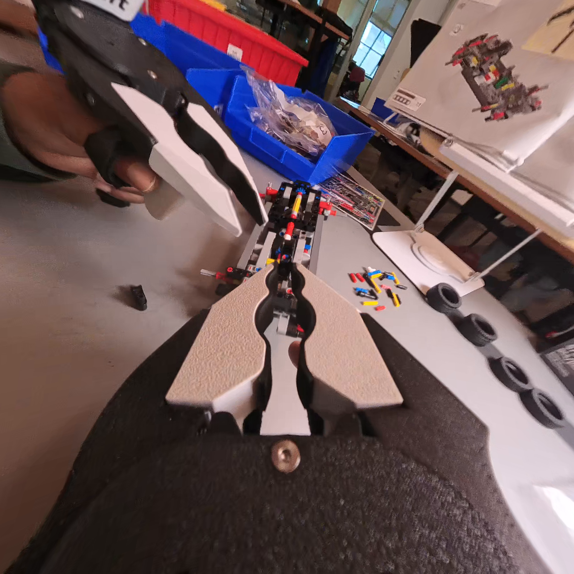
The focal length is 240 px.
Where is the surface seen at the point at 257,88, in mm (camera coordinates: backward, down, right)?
(-430, -355, -53)

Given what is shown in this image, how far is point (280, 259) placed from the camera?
23.7cm

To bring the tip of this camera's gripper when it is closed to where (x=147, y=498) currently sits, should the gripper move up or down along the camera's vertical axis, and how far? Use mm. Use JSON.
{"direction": "down", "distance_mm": 53}

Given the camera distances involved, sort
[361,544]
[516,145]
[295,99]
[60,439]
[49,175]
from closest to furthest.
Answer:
[361,544] → [60,439] → [49,175] → [516,145] → [295,99]

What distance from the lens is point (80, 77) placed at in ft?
0.394

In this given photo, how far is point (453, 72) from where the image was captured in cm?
36.3

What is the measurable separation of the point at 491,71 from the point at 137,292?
0.522 meters

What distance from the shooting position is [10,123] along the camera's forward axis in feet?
0.527

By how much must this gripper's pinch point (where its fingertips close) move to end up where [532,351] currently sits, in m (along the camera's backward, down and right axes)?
(-0.229, 0.117, 0.389)

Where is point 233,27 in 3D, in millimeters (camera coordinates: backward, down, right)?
(-594, -639, -131)

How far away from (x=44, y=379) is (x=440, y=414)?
207 millimetres

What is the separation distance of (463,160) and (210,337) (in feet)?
1.421

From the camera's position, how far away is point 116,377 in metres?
0.161

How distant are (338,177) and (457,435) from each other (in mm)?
612

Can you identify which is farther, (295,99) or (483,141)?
(295,99)

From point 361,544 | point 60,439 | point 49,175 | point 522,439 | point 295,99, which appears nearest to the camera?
point 361,544

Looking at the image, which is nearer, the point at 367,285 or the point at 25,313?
the point at 25,313

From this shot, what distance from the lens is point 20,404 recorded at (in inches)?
5.36

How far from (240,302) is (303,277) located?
0.035 meters

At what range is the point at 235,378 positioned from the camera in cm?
6.9

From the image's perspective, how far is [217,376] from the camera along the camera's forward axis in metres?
0.070

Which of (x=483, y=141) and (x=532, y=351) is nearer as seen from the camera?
(x=483, y=141)

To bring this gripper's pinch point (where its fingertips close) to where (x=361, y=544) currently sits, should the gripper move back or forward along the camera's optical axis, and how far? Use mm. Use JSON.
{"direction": "back", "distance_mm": 114}

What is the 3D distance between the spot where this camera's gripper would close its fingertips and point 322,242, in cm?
22.7

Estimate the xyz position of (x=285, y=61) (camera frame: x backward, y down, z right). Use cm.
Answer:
(-70.1, -65.6, -0.4)

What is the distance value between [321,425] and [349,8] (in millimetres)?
7000

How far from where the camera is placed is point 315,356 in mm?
76
